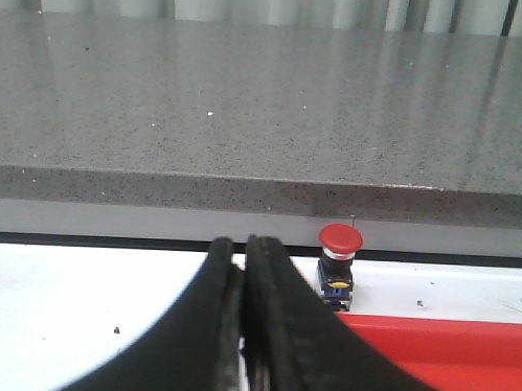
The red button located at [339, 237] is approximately 38 mm in width.
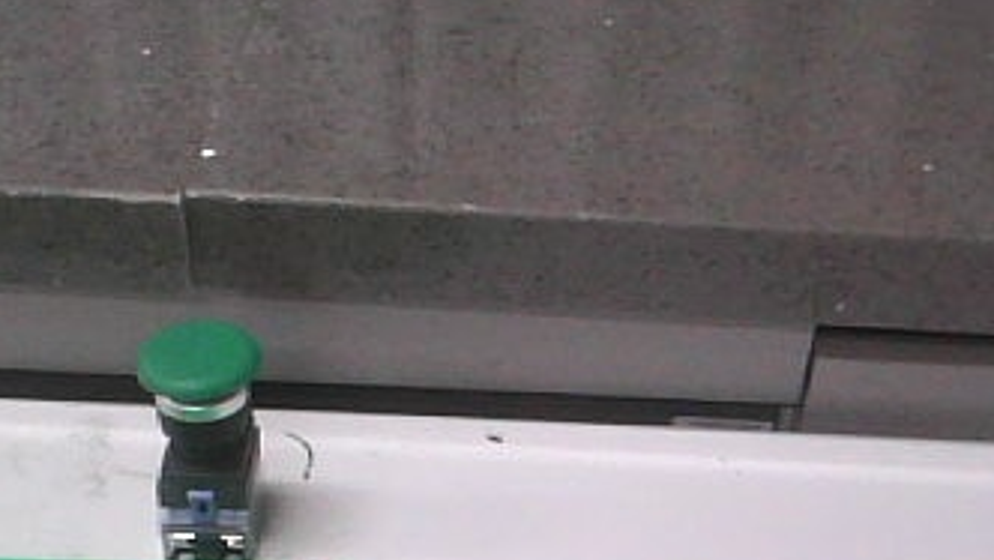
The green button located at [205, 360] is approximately 36 mm in width.
